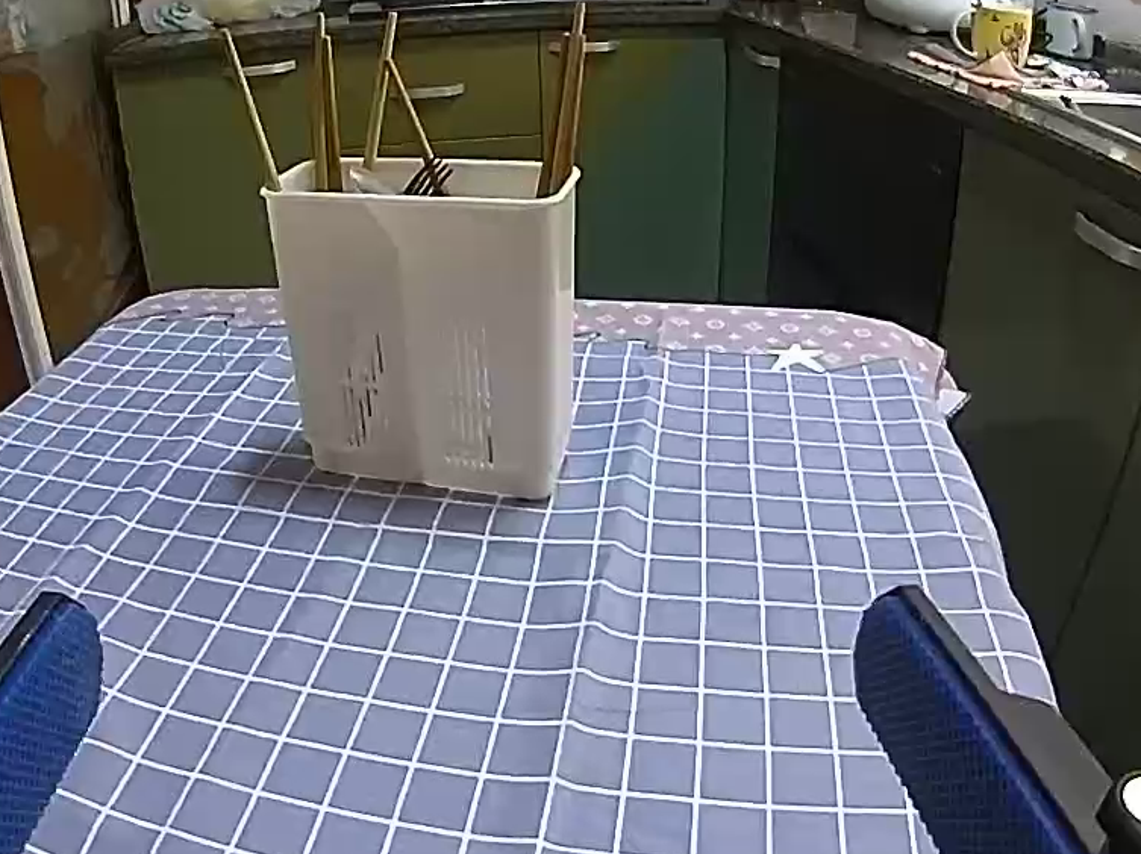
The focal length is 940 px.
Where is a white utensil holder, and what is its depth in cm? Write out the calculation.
Location: (428, 317)
Endpoints: (285, 321), (572, 331)
Apparent size = sqrt((572 - 285)^2 + (331 - 321)^2) = 287 px
Physical size: about 14.1 cm
Depth = focal length * physical size / apparent size = 940 * 14.1 / 287 = 46.2 cm
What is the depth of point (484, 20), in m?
1.78
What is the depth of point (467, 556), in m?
0.43
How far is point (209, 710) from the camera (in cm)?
34.5
